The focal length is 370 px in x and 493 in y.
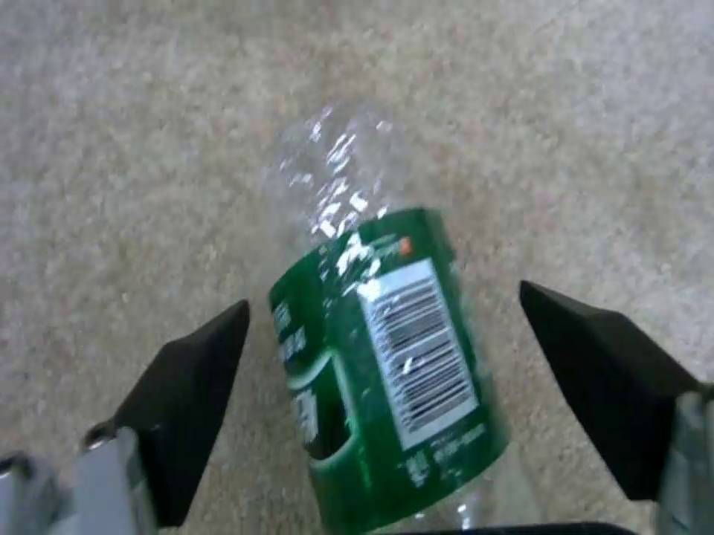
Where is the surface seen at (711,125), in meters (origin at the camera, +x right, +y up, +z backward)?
(0.225, 0.066, -0.231)

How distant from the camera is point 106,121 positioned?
17.3 centimetres

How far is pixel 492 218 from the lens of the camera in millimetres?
185

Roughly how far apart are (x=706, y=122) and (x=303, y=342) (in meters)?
0.283

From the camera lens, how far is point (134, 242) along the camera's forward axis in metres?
0.156

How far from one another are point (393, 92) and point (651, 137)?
0.524 ft

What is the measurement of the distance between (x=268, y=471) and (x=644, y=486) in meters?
0.114

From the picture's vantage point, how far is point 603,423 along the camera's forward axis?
0.095m

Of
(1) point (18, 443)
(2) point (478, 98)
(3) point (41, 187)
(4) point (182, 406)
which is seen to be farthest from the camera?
(2) point (478, 98)

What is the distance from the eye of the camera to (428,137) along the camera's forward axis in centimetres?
19.6

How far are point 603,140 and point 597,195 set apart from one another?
0.033 meters

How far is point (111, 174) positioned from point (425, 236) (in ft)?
0.475

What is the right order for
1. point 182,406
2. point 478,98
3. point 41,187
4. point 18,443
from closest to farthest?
point 182,406
point 18,443
point 41,187
point 478,98

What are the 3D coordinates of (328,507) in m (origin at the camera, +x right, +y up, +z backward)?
(-0.008, -0.050, -0.099)

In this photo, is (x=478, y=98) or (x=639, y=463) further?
(x=478, y=98)

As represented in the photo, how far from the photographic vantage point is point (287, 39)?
0.205 m

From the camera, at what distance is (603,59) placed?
237mm

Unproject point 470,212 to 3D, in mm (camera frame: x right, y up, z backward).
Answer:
(57, 19, -184)

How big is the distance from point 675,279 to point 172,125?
0.262m

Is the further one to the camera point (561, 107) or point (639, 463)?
point (561, 107)

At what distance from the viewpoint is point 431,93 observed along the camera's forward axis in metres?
0.207

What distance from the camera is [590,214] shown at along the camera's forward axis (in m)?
0.195

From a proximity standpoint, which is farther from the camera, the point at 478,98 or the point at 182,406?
the point at 478,98
